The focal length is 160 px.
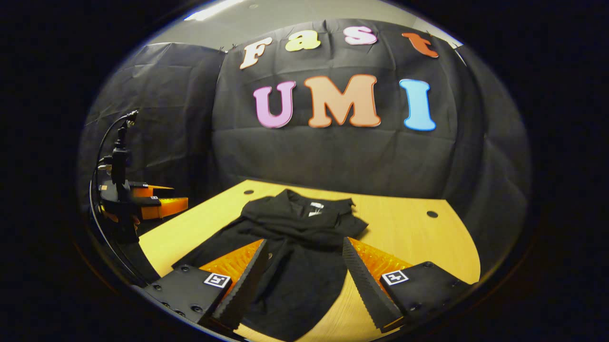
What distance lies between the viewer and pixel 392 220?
0.471 metres

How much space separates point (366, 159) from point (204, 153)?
112.0 centimetres

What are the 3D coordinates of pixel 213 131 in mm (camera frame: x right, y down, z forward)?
(-676, -482, 1017)

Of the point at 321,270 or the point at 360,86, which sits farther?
the point at 360,86

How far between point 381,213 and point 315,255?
332 mm

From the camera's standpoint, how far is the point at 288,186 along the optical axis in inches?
34.15

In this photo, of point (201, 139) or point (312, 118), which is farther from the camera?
point (201, 139)

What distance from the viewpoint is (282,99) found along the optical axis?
741 mm

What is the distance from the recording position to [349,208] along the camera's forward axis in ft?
1.734

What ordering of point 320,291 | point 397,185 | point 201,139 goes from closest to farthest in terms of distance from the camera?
point 320,291 → point 397,185 → point 201,139

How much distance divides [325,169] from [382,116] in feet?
1.451

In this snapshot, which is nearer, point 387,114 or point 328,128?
point 387,114

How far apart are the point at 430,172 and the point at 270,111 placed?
949mm

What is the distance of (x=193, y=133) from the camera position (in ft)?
2.935

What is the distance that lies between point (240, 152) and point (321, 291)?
3.327ft

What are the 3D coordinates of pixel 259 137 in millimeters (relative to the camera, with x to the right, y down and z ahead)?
(-254, -339, 904)

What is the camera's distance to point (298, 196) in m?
0.669

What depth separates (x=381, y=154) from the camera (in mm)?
684

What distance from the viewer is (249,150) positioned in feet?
3.167

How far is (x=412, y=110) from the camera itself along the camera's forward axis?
0.529m

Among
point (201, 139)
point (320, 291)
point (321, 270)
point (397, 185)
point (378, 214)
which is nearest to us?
point (320, 291)

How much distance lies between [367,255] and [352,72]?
0.871 metres

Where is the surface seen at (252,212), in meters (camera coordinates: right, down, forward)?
(-0.154, 0.098, 0.483)
